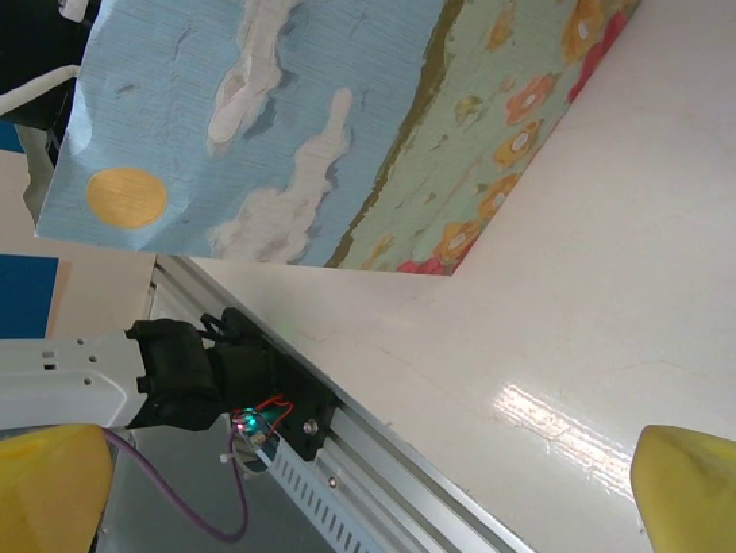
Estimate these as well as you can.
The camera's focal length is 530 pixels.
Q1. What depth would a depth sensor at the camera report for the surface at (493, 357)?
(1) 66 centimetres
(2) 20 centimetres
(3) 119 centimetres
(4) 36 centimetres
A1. (4) 36 centimetres

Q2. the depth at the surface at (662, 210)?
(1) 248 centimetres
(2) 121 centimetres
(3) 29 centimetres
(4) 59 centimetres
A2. (3) 29 centimetres

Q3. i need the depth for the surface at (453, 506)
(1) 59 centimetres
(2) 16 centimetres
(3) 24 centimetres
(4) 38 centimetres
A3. (4) 38 centimetres

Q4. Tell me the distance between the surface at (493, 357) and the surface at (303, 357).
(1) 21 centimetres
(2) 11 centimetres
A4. (1) 21 centimetres

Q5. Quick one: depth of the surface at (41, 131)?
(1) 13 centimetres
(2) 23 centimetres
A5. (2) 23 centimetres

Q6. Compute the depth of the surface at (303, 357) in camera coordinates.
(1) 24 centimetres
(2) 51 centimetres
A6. (2) 51 centimetres

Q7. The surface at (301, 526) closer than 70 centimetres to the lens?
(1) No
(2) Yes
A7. (2) Yes

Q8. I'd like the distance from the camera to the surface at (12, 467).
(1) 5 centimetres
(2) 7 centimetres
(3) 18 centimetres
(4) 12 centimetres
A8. (2) 7 centimetres

